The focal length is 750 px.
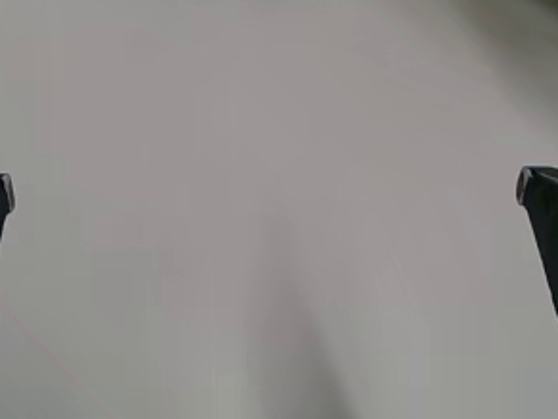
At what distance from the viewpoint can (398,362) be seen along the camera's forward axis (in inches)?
6.30

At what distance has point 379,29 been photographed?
0.789 feet

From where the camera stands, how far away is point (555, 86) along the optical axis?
0.23 m

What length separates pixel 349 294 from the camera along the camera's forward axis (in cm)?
17.0

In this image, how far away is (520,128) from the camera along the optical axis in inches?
8.56

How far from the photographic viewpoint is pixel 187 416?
14.8 centimetres

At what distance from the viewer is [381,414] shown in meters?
0.15

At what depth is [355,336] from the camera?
164mm
